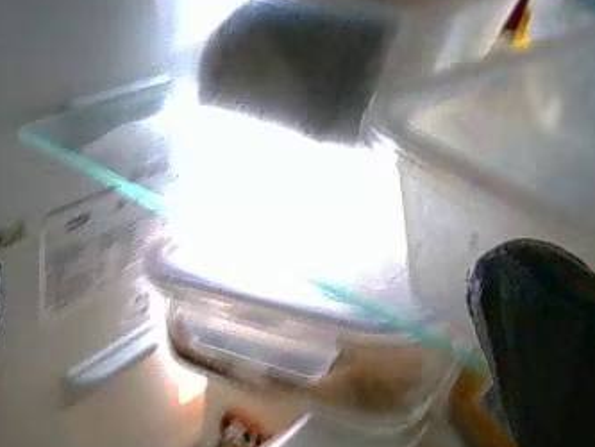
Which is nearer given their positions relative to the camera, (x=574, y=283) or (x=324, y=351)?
(x=574, y=283)

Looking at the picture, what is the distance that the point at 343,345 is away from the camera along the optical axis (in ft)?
0.84

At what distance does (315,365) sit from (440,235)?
0.11 metres

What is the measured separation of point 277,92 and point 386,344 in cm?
9.3

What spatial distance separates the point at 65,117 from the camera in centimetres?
25.6

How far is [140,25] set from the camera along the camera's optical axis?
0.27 meters

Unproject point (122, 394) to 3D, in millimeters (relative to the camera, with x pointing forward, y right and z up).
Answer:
(352, -88, -86)

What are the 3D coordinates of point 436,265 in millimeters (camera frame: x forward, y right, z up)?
(182, 33, -10)

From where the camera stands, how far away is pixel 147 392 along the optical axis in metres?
0.37

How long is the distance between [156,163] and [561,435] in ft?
0.78

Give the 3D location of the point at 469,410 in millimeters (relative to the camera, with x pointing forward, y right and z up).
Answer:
(301, 68, -75)

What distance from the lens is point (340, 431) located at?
0.919 ft

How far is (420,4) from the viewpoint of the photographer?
8.78 inches

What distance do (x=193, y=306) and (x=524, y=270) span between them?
0.21m

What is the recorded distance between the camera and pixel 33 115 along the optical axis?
0.24m

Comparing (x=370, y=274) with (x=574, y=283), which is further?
(x=370, y=274)

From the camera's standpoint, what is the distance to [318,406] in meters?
0.28

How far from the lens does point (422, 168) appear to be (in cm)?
16.5

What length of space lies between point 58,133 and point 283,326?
0.11 m

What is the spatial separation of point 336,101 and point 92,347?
167mm
